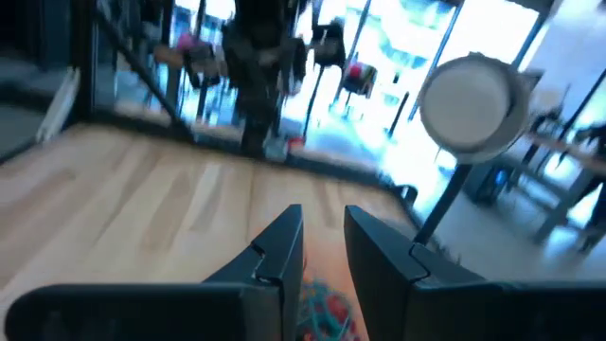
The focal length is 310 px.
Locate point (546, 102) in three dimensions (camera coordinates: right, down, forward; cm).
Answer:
(265.8, -71.3, 330.4)

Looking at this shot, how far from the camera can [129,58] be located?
0.621 m

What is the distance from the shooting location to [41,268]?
32.9 cm

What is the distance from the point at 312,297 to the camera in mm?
339

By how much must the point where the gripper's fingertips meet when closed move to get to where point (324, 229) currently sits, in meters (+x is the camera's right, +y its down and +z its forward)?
(0.030, 0.091, 0.444)

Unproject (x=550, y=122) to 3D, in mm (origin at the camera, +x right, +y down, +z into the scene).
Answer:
(2618, -483, 3205)

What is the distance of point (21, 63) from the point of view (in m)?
2.868

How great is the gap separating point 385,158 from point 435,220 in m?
3.000

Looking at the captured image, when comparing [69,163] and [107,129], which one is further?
[107,129]

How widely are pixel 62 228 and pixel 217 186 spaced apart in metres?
0.246

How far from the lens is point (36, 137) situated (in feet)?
1.792

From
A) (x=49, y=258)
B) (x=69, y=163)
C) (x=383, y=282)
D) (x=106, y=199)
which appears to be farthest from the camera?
(x=69, y=163)

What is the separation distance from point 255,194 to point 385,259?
53.2 cm

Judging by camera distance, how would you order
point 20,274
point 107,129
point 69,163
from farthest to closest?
point 107,129 → point 69,163 → point 20,274

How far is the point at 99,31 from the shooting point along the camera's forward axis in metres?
0.613

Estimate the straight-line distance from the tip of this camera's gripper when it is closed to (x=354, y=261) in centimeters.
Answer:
1.9

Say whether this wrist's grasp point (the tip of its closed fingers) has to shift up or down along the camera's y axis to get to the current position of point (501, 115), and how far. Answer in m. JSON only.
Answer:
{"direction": "up", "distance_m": 0.076}

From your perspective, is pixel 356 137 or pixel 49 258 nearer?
pixel 49 258

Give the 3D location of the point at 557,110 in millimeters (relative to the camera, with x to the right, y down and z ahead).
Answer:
(2694, -614, 3212)

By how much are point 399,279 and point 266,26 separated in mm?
356

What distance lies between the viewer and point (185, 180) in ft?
1.857

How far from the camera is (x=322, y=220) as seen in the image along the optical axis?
0.581 meters

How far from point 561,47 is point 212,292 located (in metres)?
4.971

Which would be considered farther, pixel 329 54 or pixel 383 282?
pixel 329 54

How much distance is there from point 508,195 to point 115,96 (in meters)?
3.797

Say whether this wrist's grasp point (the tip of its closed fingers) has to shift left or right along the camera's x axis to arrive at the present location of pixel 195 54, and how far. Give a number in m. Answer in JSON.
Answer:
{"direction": "left", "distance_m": 0.130}

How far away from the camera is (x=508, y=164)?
3.147 meters
